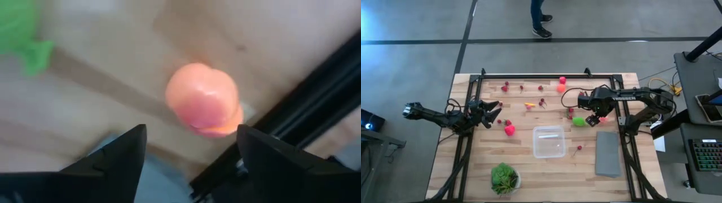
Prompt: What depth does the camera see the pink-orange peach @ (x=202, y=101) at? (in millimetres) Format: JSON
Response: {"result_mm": 132}

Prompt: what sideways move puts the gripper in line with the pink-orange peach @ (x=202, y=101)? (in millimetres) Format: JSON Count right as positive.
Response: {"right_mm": 6}

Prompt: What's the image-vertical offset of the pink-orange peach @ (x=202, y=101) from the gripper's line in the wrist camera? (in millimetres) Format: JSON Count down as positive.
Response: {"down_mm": -8}

